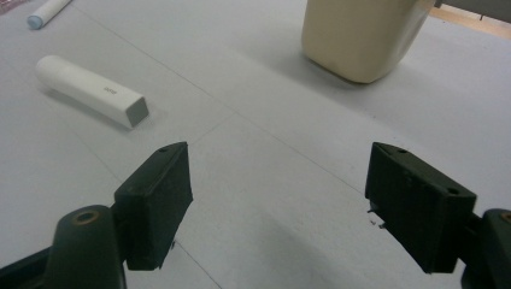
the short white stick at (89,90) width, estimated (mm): 23
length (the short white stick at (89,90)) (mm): 90
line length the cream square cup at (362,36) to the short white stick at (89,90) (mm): 199
